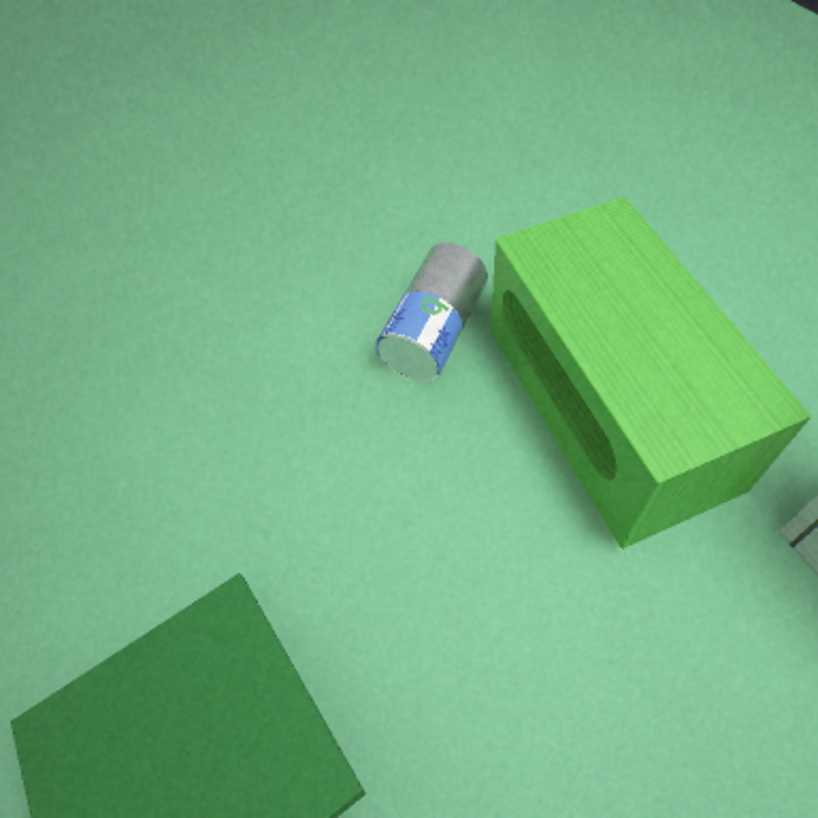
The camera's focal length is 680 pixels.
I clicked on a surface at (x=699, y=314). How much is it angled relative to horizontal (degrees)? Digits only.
0
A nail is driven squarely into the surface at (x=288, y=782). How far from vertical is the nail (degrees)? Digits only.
14
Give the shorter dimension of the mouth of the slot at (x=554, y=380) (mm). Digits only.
27
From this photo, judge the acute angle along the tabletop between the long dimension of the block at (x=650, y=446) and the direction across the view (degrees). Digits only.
68
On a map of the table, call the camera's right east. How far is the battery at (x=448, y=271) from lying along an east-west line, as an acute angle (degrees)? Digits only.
66
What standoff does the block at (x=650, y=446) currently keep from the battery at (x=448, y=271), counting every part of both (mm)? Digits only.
9
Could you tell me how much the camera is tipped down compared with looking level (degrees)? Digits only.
58
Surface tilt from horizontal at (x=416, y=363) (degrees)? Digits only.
90
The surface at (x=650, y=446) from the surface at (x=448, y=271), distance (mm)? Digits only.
135
